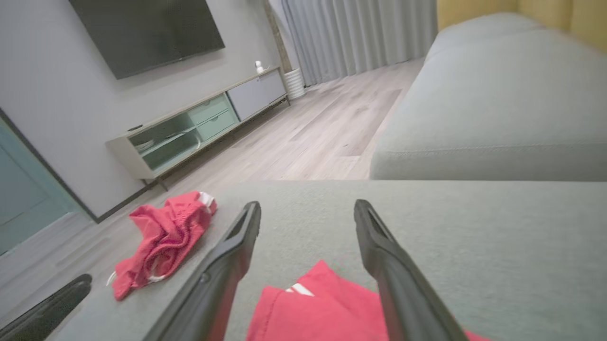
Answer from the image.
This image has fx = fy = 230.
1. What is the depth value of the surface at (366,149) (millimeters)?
Somewhere near 1346 millimeters.
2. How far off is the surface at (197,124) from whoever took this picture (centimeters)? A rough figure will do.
The depth is 210 centimeters.
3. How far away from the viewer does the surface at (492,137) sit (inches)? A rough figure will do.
The surface at (492,137) sits about 17 inches away.
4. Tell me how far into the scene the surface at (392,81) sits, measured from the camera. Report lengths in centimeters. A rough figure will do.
247 centimeters from the camera.
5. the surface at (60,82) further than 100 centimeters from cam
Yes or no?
yes
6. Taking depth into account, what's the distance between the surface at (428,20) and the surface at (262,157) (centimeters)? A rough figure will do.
Around 279 centimeters.
